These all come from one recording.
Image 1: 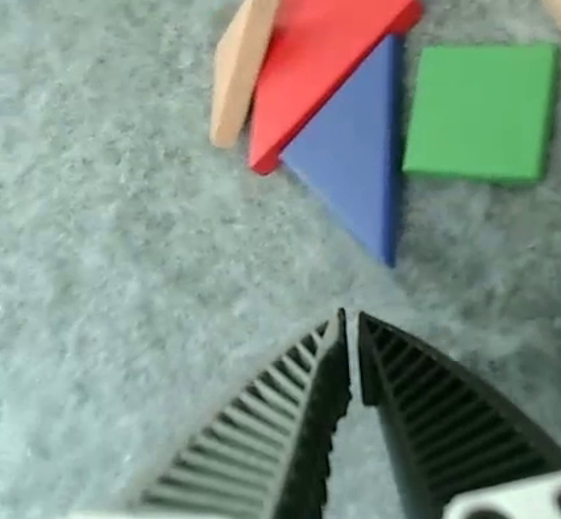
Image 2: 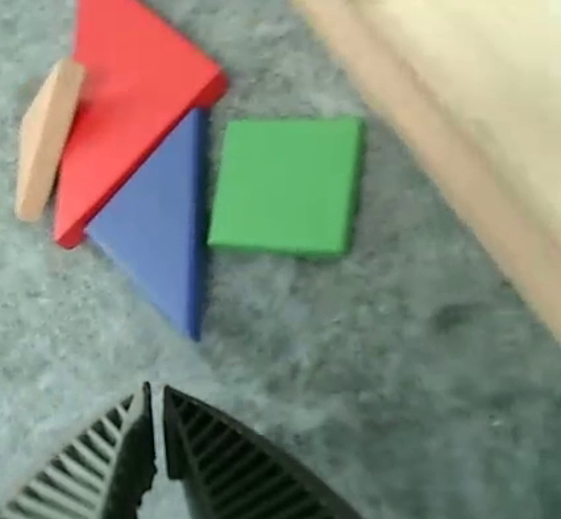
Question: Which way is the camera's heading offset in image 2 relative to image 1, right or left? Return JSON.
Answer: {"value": "right"}

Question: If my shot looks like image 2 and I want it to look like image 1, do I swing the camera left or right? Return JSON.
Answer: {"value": "left"}

